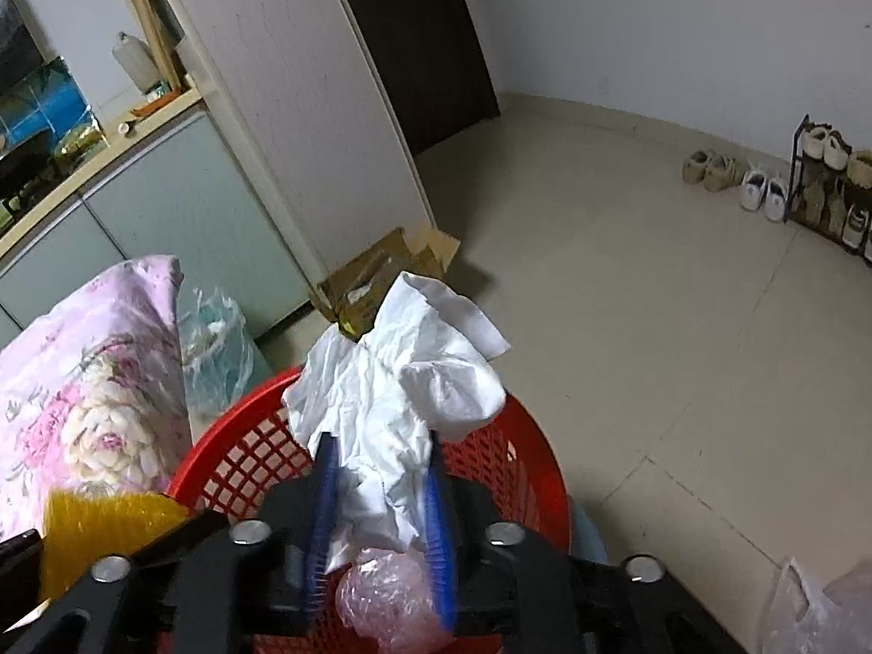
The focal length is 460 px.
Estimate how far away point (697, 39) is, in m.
1.012
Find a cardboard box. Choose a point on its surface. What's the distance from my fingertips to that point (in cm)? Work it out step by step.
Where the fingertips would meet: at (382, 463), depth ≈ 12.9 cm
Cardboard box: at (355, 289), depth ≈ 110.4 cm
Ahead = object depth − fingertip depth = 110.4 − 12.9 = 97.5 cm
Right of the fingertips ≈ -5.7 cm
Down from the fingertips ≈ -15.1 cm
Total distance = √(ahead² + right² + down²) = √(97.5² + (-5.7)² + (-15.1)²) = 98.8 cm
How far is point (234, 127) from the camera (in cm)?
87.6
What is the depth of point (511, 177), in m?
1.599
